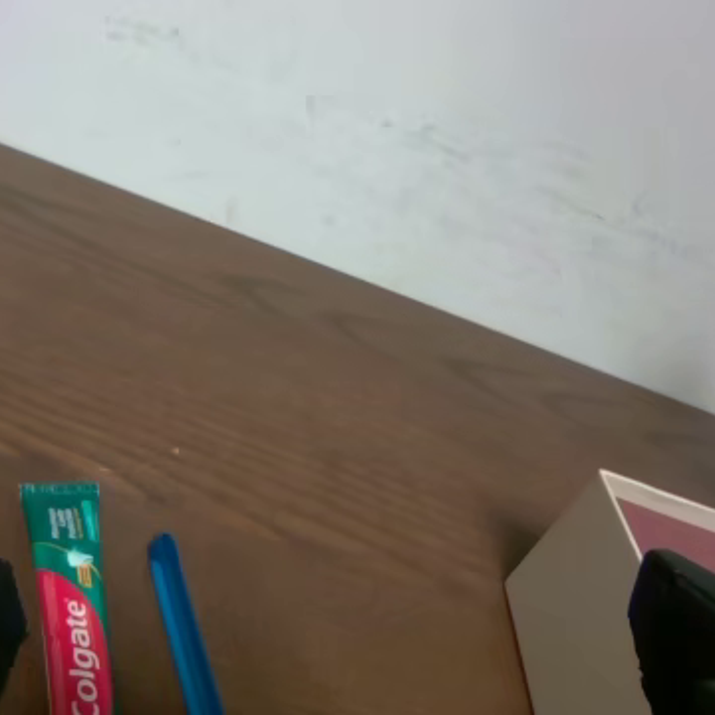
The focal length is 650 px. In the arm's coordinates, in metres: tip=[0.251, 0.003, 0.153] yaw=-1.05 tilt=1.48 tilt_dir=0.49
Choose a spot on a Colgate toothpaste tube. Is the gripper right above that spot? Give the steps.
Colgate toothpaste tube: at (60, 505)
Spot straight below the gripper: below the image
Gap right in the image ≈ -0.055 m
Gap up in the image ≈ 0.142 m
Image right, in the arm's axes = (cos(yaw), sin(yaw)) = (cos(-1.05), sin(-1.05)) = (0.498, -0.867)
Image up, in the arm's axes = (-sin(yaw), cos(yaw)) = (0.867, 0.498)
Move = gap right × image right + gap up × image up = -0.055 × (0.498, -0.867) + 0.142 × (0.867, 0.498) = (0.096, 0.118) m
Target = tip + move = (0.251, 0.003) + (0.096, 0.118) = (0.347, 0.121) m
Distance to move = √(0.096² + 0.118²) = 0.152 m
Lined up (within 0.02 m)? 0.152 ≥ 0.02, so no
